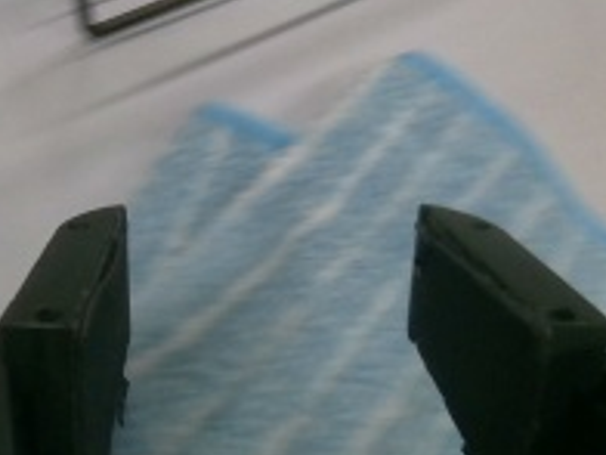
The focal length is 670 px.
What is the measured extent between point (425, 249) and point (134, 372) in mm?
90

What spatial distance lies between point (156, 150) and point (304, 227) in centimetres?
4.9

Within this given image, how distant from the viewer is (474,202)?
208 mm

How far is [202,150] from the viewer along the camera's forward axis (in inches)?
7.72

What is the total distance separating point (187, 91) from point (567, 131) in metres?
0.122

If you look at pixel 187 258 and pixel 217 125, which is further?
pixel 217 125

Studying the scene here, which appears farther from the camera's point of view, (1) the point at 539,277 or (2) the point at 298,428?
(2) the point at 298,428

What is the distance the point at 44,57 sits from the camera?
201mm

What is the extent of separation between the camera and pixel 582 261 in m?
0.205

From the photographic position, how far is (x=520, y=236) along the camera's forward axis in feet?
0.673

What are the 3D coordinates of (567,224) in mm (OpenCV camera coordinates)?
(76, -1, 210)

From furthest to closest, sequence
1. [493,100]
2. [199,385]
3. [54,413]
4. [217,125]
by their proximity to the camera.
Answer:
1. [493,100]
2. [217,125]
3. [199,385]
4. [54,413]

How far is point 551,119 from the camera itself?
230 millimetres

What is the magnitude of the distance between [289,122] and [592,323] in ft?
0.471

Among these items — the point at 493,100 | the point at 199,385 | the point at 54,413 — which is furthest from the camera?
the point at 493,100

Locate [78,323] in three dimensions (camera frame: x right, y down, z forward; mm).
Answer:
(-24, 10, 70)

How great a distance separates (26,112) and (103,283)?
12.9 centimetres

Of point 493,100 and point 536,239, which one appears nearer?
point 536,239

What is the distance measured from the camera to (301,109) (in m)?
0.211

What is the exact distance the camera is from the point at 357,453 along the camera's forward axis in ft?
0.536

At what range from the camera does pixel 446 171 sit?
211 millimetres

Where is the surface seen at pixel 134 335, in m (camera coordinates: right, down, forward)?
(-0.043, 0.027, 0.165)

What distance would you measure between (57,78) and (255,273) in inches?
3.43
